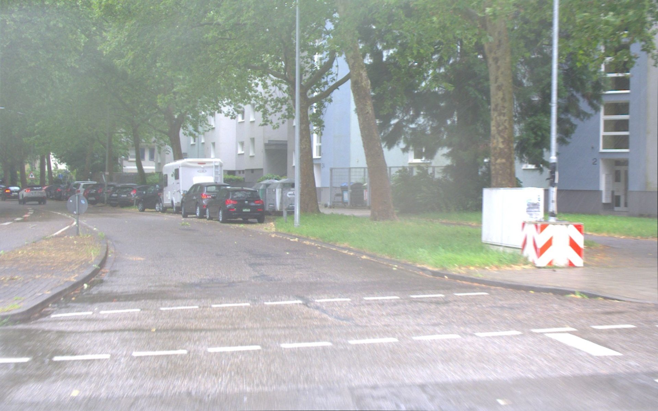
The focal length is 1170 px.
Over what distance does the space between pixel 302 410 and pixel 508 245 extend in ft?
48.6

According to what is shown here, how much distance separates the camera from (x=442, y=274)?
63.8 feet

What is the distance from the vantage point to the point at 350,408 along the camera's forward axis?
316 inches

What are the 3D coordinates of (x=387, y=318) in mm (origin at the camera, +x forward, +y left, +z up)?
(13492, -699, -1331)

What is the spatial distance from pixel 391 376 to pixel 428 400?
1180mm

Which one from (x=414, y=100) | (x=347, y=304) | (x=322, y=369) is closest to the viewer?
(x=322, y=369)

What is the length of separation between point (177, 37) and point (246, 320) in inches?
1255

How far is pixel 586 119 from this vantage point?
185 ft

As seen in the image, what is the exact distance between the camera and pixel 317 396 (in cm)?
841

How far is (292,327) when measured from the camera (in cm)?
1298

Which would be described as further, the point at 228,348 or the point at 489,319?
the point at 489,319

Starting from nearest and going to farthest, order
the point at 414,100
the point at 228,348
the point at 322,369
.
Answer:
the point at 322,369 → the point at 228,348 → the point at 414,100

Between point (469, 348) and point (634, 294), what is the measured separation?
590cm

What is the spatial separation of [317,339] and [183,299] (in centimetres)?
285

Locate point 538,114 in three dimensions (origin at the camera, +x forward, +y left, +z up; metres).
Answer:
(48.19, -8.68, 3.52)

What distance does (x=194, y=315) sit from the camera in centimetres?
1393

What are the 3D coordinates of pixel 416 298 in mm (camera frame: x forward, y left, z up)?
(15840, -1205, -1303)

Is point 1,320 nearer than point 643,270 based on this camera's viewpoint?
Yes

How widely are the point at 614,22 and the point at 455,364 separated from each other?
1254 centimetres

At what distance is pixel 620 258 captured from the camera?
22.0 metres

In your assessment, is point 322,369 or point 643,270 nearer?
point 322,369

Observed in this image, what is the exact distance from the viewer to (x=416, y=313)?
552 inches

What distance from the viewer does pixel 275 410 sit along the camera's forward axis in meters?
7.99
